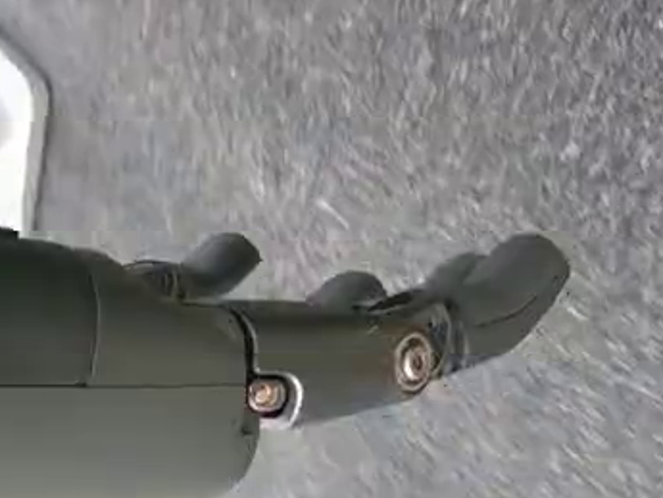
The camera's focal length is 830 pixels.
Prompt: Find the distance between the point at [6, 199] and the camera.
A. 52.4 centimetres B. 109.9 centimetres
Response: B.

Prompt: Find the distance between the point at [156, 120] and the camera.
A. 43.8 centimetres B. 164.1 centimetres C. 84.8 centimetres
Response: C.

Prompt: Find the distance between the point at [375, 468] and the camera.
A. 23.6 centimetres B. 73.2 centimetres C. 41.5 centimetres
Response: B.

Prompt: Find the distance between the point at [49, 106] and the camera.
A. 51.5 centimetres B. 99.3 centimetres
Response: B.

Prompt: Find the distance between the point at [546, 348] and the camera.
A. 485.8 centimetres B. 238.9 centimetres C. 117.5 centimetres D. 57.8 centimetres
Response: D.

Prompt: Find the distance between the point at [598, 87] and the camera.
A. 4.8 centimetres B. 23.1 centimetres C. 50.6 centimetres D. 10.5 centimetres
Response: C.

